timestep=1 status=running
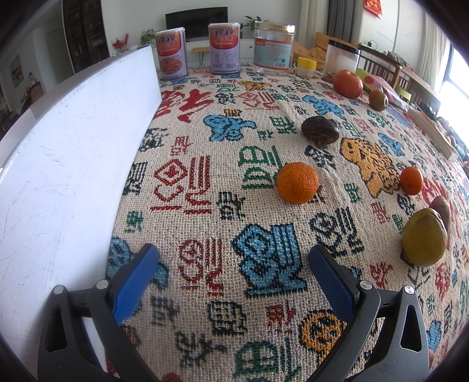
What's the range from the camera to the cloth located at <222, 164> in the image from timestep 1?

about 16.0 centimetres

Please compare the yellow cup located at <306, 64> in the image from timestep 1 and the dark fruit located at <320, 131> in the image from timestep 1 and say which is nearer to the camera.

the dark fruit

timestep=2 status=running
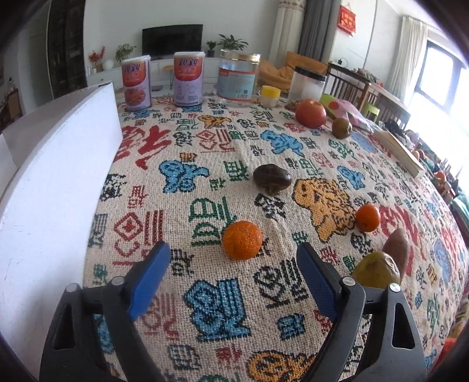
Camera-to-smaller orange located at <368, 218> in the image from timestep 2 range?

about 16.5 centimetres

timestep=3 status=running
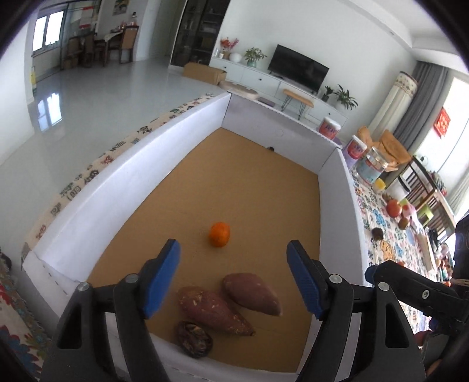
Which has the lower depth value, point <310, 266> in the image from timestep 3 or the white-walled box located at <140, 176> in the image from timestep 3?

point <310, 266> in the image from timestep 3

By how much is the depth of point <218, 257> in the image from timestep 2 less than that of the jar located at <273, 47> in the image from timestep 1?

12.8 centimetres

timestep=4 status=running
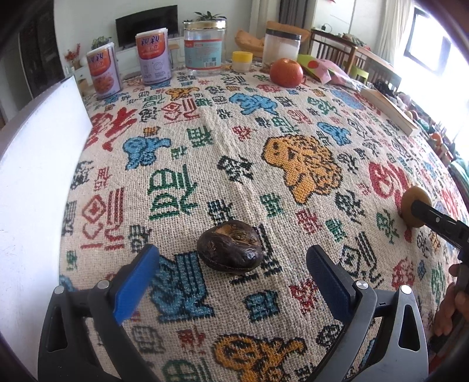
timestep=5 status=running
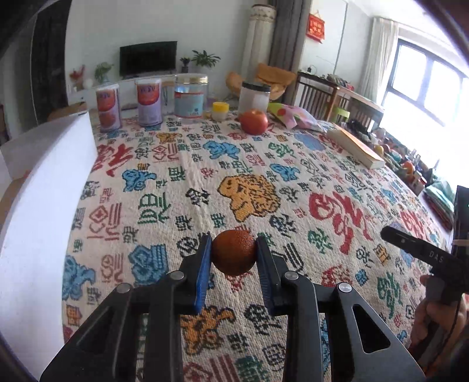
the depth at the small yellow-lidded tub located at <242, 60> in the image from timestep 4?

about 32.3 centimetres

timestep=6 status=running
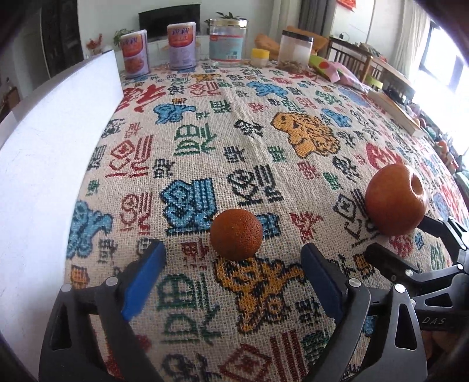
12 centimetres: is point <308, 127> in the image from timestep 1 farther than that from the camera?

yes

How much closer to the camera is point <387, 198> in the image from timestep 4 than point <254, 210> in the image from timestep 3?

13.7 centimetres

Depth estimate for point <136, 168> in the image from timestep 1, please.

about 16.0 centimetres

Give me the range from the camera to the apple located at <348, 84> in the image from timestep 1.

about 26.2 centimetres

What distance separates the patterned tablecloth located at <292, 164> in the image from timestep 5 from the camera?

about 35.4 centimetres

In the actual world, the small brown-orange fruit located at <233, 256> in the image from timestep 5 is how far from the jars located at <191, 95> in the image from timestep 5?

about 41.0 centimetres

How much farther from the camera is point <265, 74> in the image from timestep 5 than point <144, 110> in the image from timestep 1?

183.7 centimetres

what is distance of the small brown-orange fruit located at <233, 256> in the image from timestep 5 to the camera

about 10.5 centimetres

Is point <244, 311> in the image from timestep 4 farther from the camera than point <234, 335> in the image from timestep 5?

no

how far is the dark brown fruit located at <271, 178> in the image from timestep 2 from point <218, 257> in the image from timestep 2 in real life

about 9.5 centimetres

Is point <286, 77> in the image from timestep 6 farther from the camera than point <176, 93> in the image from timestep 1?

yes

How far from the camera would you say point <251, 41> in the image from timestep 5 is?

about 196.7 centimetres

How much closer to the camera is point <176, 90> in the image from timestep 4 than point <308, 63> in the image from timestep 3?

177.4 centimetres

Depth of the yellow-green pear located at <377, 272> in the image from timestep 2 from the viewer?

about 10.2 centimetres

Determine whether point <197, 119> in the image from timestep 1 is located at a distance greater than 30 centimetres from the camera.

no

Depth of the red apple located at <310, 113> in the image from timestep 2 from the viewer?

about 32.5 centimetres

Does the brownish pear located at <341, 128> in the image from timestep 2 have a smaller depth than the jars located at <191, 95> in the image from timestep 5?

yes

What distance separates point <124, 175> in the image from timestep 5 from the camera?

about 26.2 centimetres

